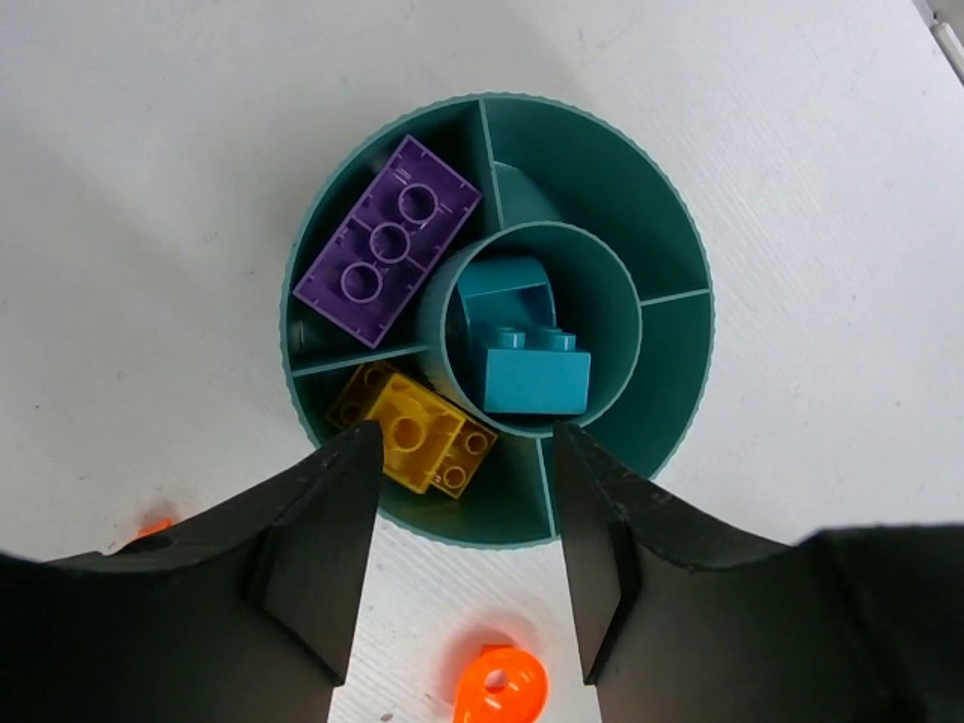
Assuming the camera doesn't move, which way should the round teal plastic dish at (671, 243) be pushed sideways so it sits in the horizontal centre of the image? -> left
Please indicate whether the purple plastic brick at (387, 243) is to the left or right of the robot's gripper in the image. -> left
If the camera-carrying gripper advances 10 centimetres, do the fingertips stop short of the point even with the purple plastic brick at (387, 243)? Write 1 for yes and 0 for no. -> 0
